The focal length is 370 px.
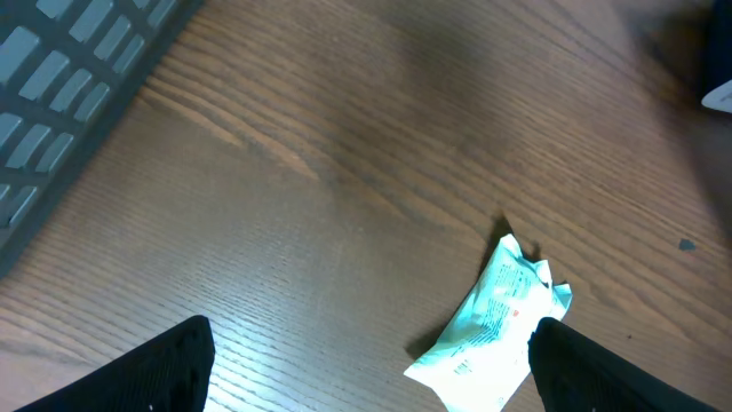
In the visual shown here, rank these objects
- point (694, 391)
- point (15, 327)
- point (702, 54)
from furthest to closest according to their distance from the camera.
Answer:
point (702, 54), point (694, 391), point (15, 327)

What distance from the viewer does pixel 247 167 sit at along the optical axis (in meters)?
0.281

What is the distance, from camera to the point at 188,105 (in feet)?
0.916

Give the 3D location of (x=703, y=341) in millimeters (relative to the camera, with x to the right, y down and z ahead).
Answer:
(289, 117, 318)

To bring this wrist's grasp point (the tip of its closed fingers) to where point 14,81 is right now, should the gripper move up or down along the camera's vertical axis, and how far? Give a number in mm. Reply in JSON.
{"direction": "up", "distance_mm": 89}

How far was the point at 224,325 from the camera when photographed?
0.889ft

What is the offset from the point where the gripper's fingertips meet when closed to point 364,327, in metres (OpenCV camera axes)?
(-0.003, 0.059, 0.188)

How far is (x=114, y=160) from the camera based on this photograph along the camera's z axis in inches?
10.62

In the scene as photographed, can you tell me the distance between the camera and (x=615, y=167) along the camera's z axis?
0.320m

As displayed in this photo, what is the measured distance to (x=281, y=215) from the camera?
0.282 m

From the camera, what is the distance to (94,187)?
267 millimetres

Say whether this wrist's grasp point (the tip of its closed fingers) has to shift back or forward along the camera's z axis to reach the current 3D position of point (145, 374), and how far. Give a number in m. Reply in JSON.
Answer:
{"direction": "back", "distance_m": 0.025}

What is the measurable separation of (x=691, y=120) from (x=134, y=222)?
0.476m

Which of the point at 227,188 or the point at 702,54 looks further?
the point at 702,54

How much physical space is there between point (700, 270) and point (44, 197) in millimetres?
511

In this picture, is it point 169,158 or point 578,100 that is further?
point 578,100

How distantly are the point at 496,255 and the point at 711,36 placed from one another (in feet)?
0.966

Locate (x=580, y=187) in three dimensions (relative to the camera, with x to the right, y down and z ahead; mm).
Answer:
(180, -16, 315)

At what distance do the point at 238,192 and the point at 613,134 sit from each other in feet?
1.048

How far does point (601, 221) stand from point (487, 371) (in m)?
0.162

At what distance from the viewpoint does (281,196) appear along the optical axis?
0.928ft

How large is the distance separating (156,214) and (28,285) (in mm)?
97

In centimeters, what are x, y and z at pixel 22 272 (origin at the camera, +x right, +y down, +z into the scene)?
(-24.2, 4.7, 25.7)

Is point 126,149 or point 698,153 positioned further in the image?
point 698,153

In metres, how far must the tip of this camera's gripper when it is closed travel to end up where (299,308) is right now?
0.195

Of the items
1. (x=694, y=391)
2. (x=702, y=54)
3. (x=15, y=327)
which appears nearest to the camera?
(x=15, y=327)

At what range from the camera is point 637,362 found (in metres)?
0.309
